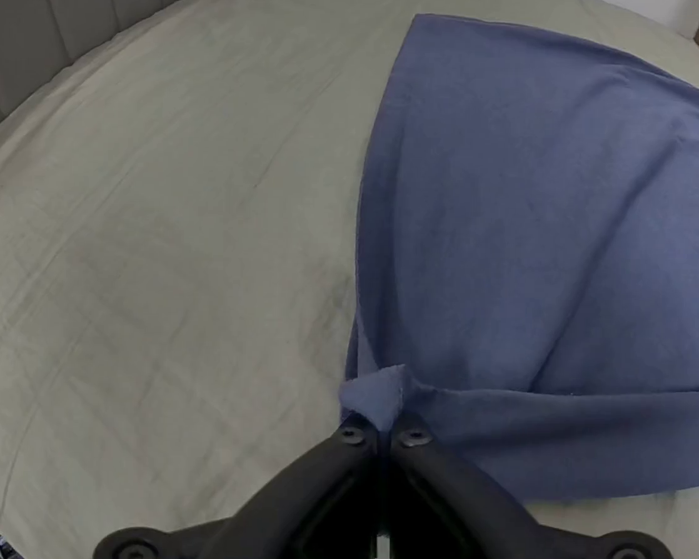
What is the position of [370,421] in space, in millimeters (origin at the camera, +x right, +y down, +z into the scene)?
(6, 42, 101)

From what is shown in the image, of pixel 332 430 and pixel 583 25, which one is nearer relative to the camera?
pixel 332 430

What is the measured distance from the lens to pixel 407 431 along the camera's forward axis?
9.2cm

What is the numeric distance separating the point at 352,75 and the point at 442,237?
0.183 m

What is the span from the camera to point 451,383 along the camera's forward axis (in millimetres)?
124

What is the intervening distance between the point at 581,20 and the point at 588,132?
1.519 ft

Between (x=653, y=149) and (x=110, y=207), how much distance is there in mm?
389

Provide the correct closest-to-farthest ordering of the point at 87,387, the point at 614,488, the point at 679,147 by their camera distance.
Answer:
the point at 614,488 → the point at 87,387 → the point at 679,147

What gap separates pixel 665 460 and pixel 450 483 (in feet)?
0.369

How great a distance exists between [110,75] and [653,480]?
23.26 inches

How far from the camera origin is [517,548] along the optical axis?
4.7 cm

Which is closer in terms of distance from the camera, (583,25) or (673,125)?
(673,125)

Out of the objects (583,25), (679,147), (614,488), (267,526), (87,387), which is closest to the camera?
(267,526)

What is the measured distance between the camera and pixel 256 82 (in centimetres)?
26.5

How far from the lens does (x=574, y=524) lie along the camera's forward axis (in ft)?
0.309

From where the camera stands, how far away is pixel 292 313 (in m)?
0.147

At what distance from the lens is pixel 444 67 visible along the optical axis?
258 mm

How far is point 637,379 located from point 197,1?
0.852m

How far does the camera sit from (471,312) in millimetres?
139

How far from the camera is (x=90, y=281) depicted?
0.163 metres

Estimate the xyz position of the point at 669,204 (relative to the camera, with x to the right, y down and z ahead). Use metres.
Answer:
(0.205, -0.046, 0.161)

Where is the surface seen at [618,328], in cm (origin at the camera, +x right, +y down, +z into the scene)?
(11.9, 2.4, 12.7)

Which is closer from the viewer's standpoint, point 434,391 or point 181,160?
point 434,391
